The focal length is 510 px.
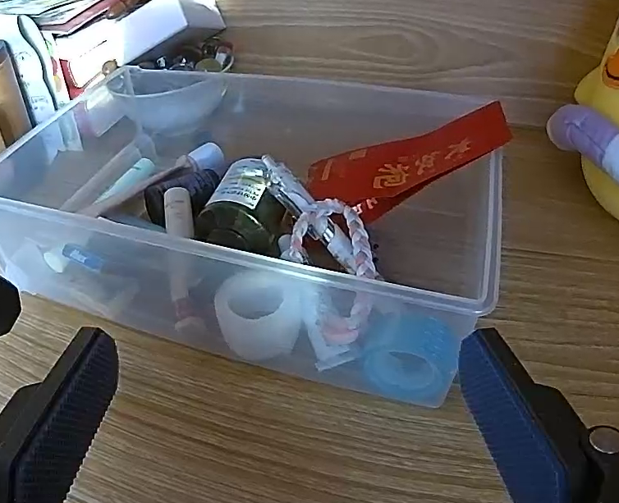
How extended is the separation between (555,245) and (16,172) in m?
0.319

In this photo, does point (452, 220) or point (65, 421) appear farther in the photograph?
point (452, 220)

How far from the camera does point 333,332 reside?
19.2 cm

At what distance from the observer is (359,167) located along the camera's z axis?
0.917 ft

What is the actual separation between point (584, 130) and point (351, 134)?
0.460 feet

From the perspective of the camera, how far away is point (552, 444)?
0.243 ft

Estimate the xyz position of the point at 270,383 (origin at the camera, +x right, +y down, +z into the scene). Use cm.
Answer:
(-1.7, 6.1, 22.6)

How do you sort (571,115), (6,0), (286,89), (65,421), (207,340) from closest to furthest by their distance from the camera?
(65,421), (207,340), (571,115), (286,89), (6,0)

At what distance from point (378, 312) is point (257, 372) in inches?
3.19

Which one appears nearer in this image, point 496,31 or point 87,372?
point 87,372

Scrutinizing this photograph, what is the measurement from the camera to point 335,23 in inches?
14.93

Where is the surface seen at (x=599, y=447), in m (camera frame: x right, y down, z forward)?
(0.049, 0.034, 0.072)

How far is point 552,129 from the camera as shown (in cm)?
29.9

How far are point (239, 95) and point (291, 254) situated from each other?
0.419 feet

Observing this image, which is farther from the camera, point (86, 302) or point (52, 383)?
point (86, 302)

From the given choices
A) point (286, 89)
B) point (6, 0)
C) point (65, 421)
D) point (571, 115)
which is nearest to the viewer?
point (65, 421)

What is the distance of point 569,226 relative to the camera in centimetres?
29.5

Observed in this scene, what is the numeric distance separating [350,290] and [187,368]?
10.5 cm

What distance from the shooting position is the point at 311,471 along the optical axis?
19.2 centimetres

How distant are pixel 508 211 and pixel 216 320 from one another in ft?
0.660

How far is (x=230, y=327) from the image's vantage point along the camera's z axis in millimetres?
215

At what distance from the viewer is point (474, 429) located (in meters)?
0.201

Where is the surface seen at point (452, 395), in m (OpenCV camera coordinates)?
(0.064, 0.065, 0.215)
